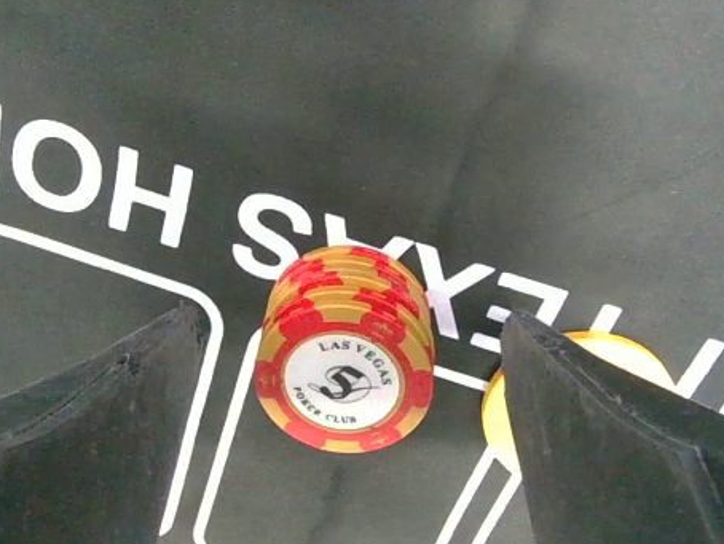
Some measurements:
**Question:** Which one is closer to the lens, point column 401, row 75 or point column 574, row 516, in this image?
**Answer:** I'd say point column 574, row 516.

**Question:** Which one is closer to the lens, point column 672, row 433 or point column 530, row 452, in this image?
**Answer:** I'd say point column 672, row 433.

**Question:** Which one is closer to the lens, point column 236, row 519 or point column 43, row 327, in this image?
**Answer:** I'd say point column 43, row 327.

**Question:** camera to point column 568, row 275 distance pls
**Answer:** It's roughly 0.146 metres from the lens.

